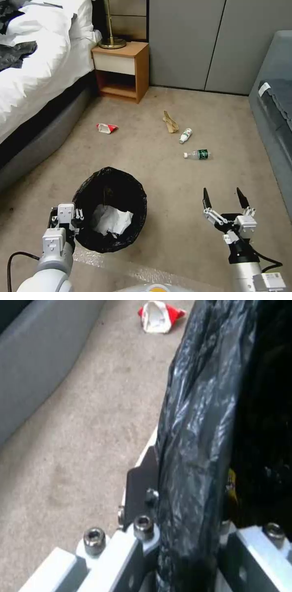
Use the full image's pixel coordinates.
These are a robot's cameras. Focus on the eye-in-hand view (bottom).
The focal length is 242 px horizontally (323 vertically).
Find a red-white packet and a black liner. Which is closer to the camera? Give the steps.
Red-white packet: pixel (158, 315), depth ≈ 78.0 cm
Black liner: pixel (203, 436), depth ≈ 9.3 cm
Comparison: 9.3 < 78.0
Closer: black liner
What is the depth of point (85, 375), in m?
0.736
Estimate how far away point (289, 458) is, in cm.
19.9
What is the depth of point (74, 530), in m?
0.478
